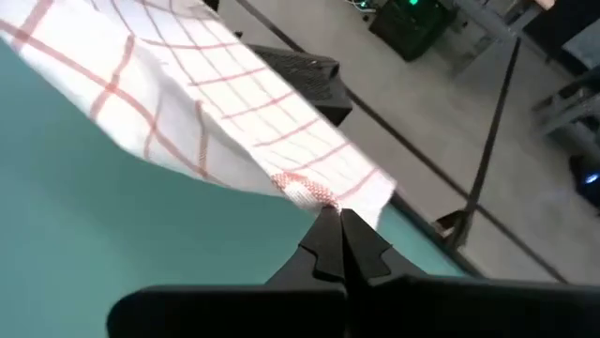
| far object point (516, 18) vs point (62, 126) | point (516, 18) |
| point (452, 35) depth from viewpoint | 2.98m |
| point (519, 19) camera depth | 2.29m |
| Euclidean point (528, 170)–point (430, 68) | 1.25m |
| point (430, 68) range from camera | 2.79m |
| nearer item, point (528, 170) vs point (131, 314) | point (131, 314) |
| point-to-point distance point (452, 35)–point (62, 126) | 3.41m |
